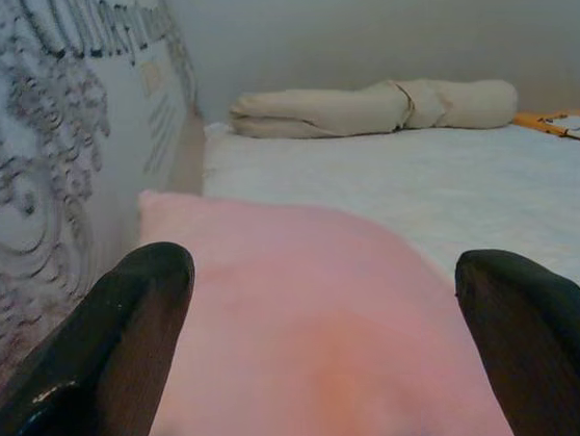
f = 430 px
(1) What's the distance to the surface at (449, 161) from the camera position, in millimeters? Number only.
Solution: 962
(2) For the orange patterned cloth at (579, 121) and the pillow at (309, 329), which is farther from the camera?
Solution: orange patterned cloth
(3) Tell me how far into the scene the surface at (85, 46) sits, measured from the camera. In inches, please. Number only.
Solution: 14.3
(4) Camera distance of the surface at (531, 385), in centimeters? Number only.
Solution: 7.1
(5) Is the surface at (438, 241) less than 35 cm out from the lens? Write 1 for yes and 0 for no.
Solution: 0
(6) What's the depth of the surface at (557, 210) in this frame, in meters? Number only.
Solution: 0.714
